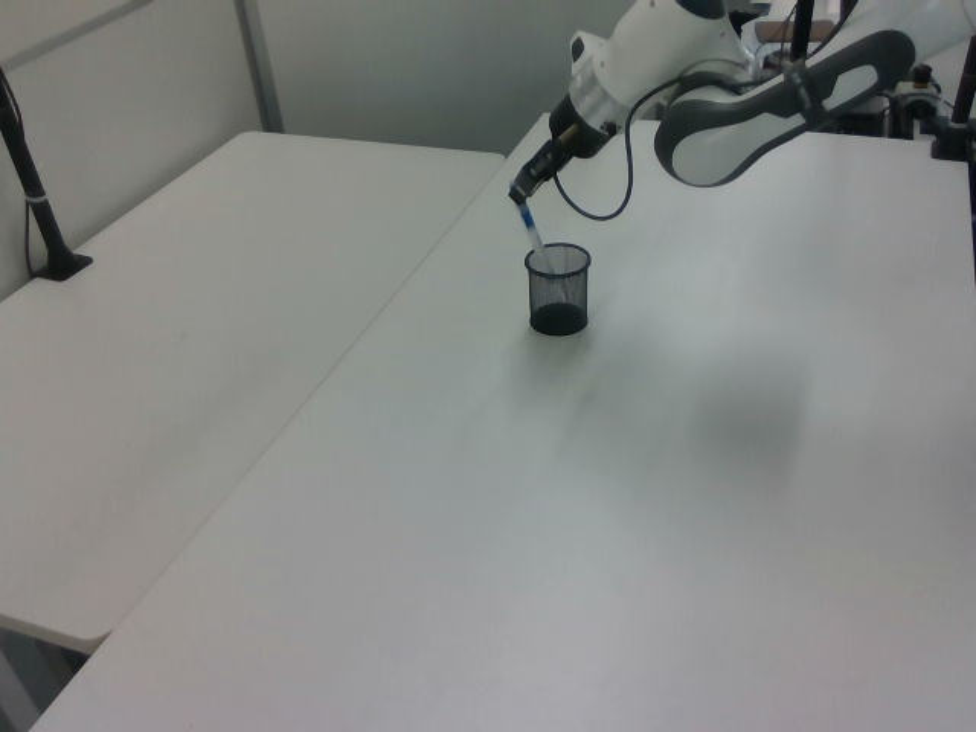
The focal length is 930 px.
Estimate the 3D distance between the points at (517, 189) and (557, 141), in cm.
11.0
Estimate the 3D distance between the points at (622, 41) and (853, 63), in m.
0.238
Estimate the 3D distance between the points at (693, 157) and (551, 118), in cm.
22.1
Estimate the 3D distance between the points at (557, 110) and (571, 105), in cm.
2.3
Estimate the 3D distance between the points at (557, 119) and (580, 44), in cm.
8.8
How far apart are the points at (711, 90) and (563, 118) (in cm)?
19.0
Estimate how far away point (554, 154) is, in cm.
111.9
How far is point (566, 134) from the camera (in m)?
1.093
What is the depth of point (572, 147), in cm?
110.1
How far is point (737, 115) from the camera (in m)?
0.927
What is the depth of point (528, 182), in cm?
114.1
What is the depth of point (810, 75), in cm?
88.8
